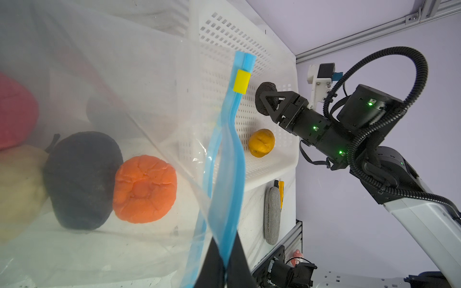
I'm about to grab the orange fruit at (261,142). How wide is it? Answer: 7.2 centimeters
Out of the orange fruit at (261,142) and the white perforated basket at (226,29), which is closer in? Answer: the white perforated basket
Determine the distance from the white perforated basket at (226,29) to the orange fruit at (261,142). Answer: 23.8 centimeters
